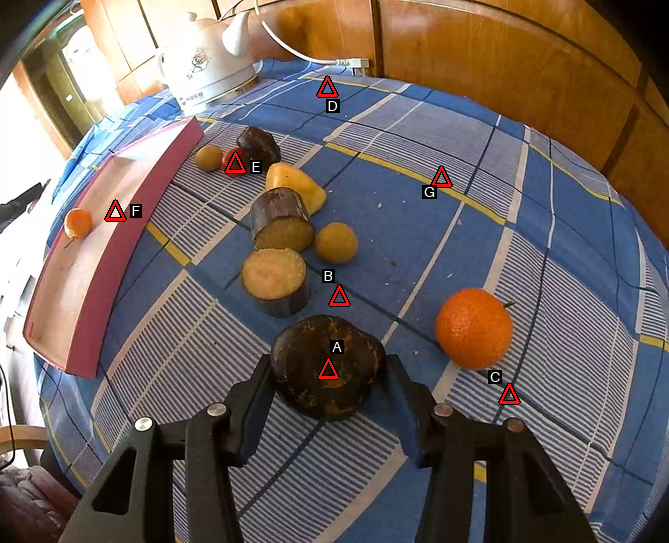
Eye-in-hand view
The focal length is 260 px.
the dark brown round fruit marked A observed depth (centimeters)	10.3
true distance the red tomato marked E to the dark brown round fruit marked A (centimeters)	17.8
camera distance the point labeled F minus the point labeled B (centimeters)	7.0
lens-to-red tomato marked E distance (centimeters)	18.3
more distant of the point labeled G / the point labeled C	point labeled G
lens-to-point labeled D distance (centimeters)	27.4
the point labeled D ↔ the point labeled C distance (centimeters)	39.5
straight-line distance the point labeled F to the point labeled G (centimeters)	34.6
